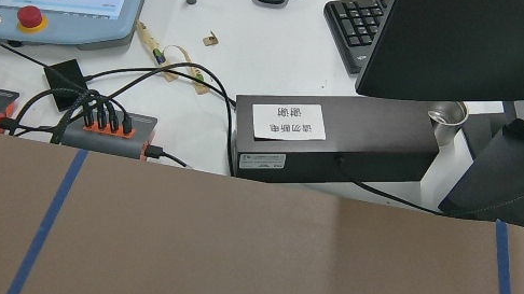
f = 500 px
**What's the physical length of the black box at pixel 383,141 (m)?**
Approximately 0.226 meters

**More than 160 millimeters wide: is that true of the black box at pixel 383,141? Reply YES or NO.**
NO

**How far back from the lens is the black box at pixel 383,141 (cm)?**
Approximately 56.0 centimeters

